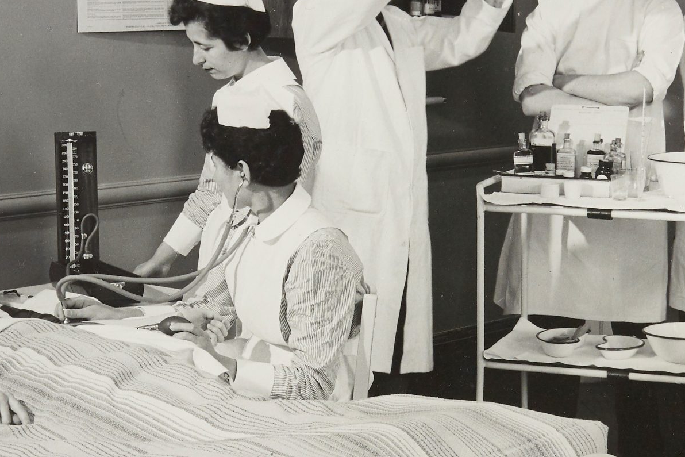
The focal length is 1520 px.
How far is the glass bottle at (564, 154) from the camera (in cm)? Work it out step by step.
Edges: (565, 130), (565, 178)
Real size: about 13.3 cm
Size in pixels = 178 - 130 = 48 px
Depth = focal length * real size / size in pixels = 1520 * 13.3 / 48 = 421.2 cm
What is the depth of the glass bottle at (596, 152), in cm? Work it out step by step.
Edges: (598, 132), (593, 177)
Real size: about 12.6 cm
Size in pixels = sqrt((598 - 593)^2 + (177 - 132)^2) = 45 px
Depth = focal length * real size / size in pixels = 1520 * 12.6 / 45 = 425.6 cm
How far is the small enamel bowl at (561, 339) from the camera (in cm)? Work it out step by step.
Edges: (536, 336), (586, 331)
Real size: about 14.1 cm
Size in pixels = sqrt((586 - 536)^2 + (336 - 331)^2) = 50 px
Depth = focal length * real size / size in pixels = 1520 * 14.1 / 50 = 428.6 cm
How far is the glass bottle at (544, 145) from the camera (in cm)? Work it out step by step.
Edges: (540, 113), (547, 172)
Real size: about 16.7 cm
Size in pixels = sqrt((547 - 540)^2 + (172 - 113)^2) = 59 px
Depth = focal length * real size / size in pixels = 1520 * 16.7 / 59 = 430.2 cm
